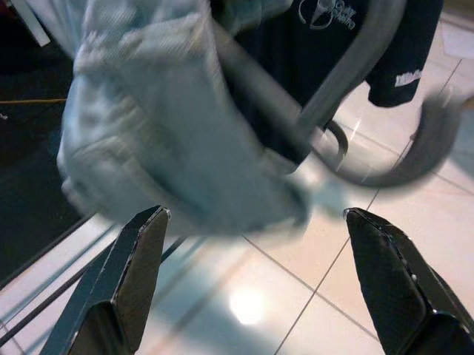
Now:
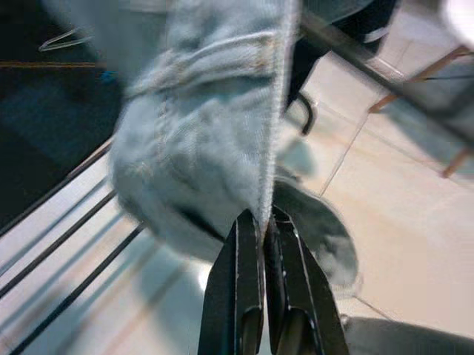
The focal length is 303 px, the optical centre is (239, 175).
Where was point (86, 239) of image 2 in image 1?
hidden
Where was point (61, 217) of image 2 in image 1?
[93, 248]
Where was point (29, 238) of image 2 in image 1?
[63, 267]
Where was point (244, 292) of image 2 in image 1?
on the gripper
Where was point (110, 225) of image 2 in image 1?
hidden
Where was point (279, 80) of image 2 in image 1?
moved
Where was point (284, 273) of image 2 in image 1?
on the gripper
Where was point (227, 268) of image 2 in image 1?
on the gripper
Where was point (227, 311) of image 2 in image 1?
on the gripper
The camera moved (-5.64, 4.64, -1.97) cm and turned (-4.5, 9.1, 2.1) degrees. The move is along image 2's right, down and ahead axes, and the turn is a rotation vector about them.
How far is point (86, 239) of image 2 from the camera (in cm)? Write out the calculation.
Match in image 1: hidden, so can't triangulate
Estimated depth ≈ 77.3 cm
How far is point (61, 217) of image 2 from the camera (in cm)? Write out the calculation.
Match in image 1: (93, 248)
Lens distortion: small
Corrected for the turn = (93, 248) rotated by (4.5, -9.1, -2.1) degrees = (34, 235)
Disparity in x = 34 − 61 = -27 px
Pixels from centre = 34 − 239 = -205 px
Depth = (focal length × move right − pixels from centre × move ahead) / disparity = (303 × (-5.64) − (-205) × (-1.97)) / (-27) = (-1708.92 − 403.85) / (-27) = -2112.77 / (-27) = 78.3 cm
